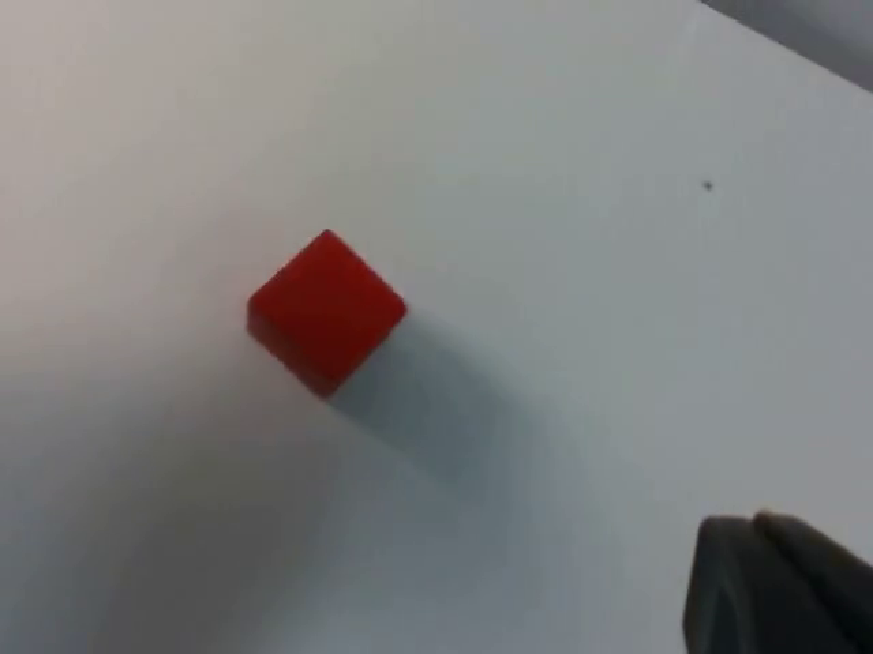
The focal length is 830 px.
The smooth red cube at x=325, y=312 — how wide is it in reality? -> 2.3 in.
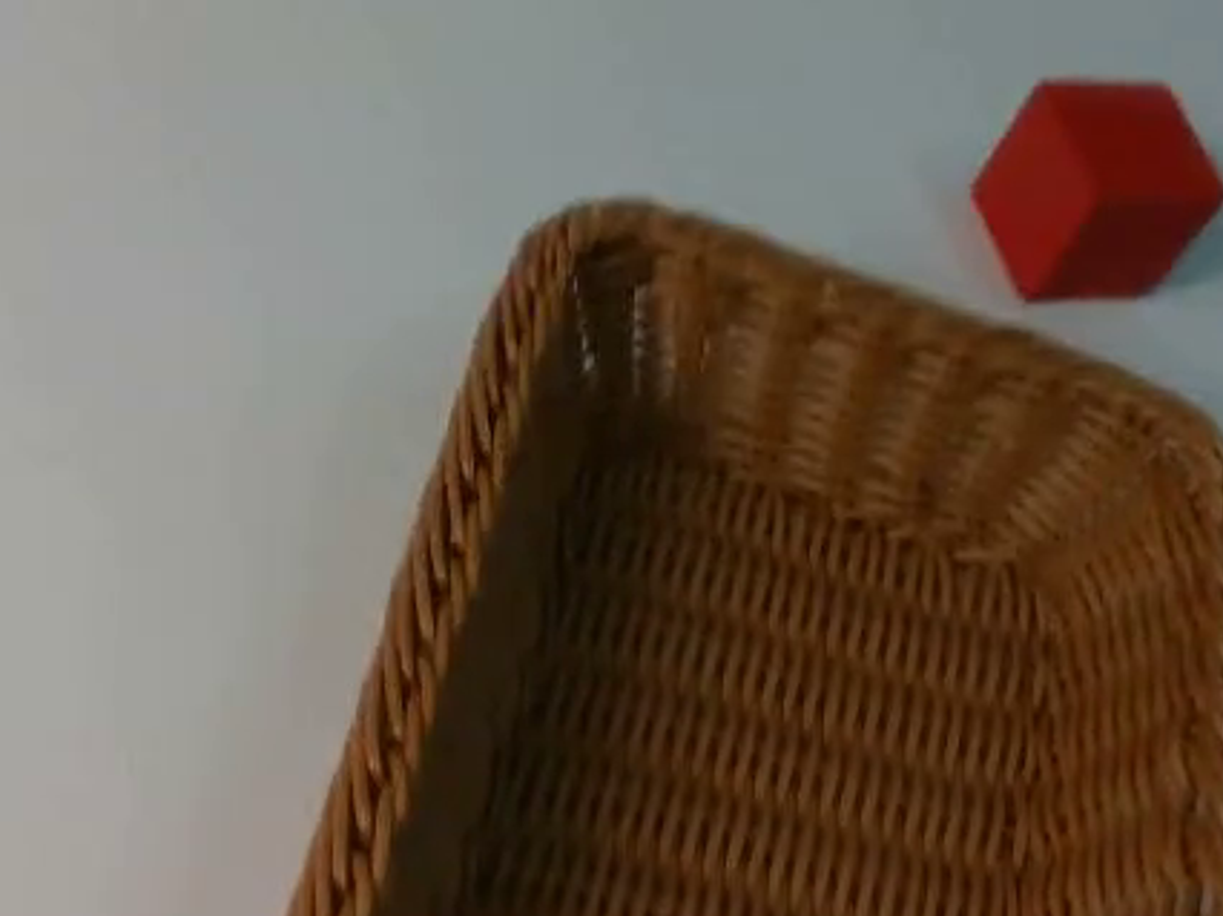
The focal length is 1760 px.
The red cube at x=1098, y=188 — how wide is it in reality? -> 2.6 in.
